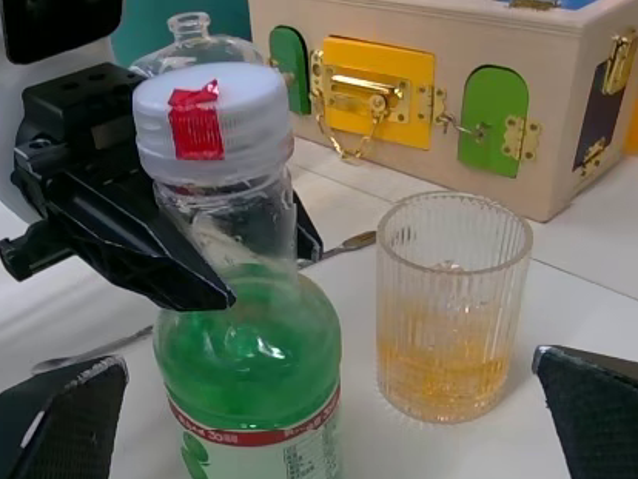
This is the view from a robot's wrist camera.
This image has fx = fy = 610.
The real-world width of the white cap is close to 3.5 centimeters.
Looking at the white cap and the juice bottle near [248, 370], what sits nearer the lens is the white cap.
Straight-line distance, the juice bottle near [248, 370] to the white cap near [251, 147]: 6.4 centimeters.
